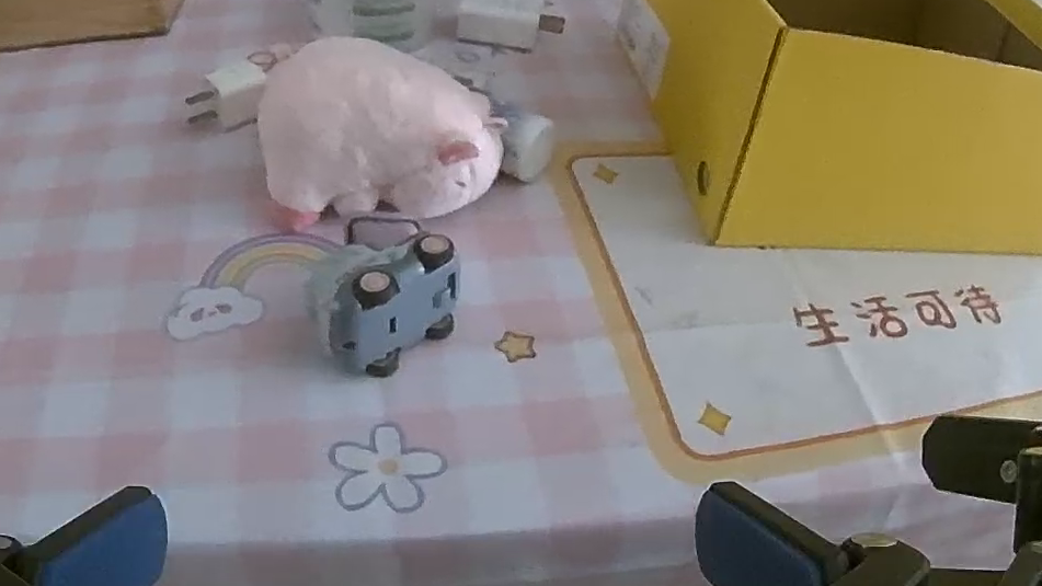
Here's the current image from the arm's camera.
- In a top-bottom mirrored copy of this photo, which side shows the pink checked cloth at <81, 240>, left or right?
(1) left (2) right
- (1)
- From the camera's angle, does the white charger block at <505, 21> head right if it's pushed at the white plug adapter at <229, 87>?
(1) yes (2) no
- (2)
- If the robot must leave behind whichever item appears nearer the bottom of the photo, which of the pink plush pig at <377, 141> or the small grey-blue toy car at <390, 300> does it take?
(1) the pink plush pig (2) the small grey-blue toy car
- (1)
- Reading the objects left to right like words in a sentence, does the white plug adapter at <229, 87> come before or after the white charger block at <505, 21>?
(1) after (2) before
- (2)
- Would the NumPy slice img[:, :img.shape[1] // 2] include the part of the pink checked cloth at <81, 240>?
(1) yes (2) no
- (1)
